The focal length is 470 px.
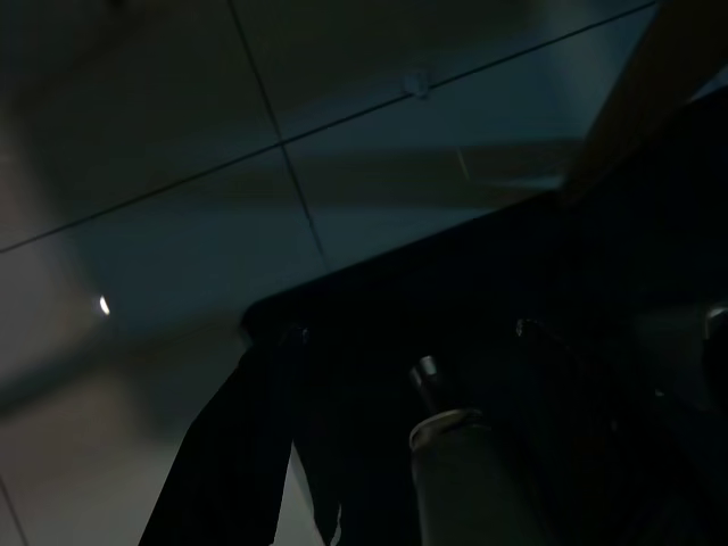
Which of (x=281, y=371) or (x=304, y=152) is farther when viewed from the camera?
(x=304, y=152)

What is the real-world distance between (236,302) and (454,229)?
0.692ft

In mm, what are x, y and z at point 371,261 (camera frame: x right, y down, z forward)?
(-2, -5, 423)

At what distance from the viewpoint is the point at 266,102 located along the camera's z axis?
1.360ft

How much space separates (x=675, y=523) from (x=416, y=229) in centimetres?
35.6

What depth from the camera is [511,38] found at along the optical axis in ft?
1.313

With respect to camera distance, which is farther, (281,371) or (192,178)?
(192,178)

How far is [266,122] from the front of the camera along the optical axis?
41.4 cm

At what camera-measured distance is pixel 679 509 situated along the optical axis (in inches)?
2.66

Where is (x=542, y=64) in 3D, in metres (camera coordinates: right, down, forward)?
(0.145, -0.175, 0.401)

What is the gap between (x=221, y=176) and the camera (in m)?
0.420

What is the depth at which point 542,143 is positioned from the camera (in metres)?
0.406

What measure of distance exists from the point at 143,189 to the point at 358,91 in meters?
0.216

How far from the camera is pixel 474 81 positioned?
15.96 inches

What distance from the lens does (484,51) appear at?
40.2cm

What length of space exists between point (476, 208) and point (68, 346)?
0.406 m

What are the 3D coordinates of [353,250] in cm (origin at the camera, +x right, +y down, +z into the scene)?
(-1.9, -1.4, 42.0)

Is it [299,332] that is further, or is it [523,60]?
[523,60]

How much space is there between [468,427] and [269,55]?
1.152 ft

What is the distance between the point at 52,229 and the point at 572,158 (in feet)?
1.580

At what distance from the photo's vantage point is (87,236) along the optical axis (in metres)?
0.430
